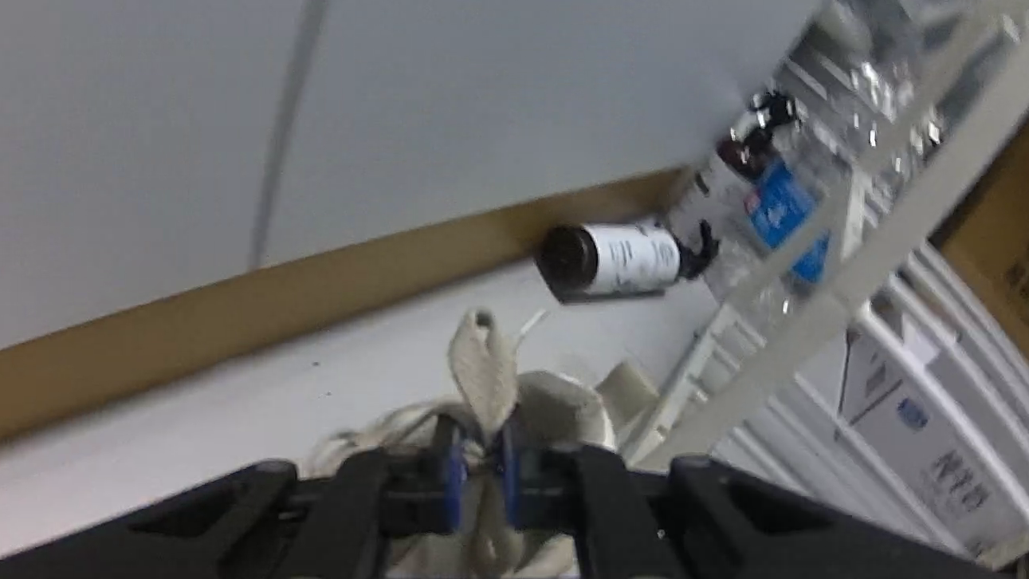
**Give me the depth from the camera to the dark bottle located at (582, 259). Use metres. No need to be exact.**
Its depth is about 0.44 m.

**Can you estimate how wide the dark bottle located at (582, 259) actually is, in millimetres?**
Just about 55 mm.

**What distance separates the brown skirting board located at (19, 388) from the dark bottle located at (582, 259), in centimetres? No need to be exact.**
38 cm

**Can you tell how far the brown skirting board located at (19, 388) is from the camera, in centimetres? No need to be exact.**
That's 21 cm.

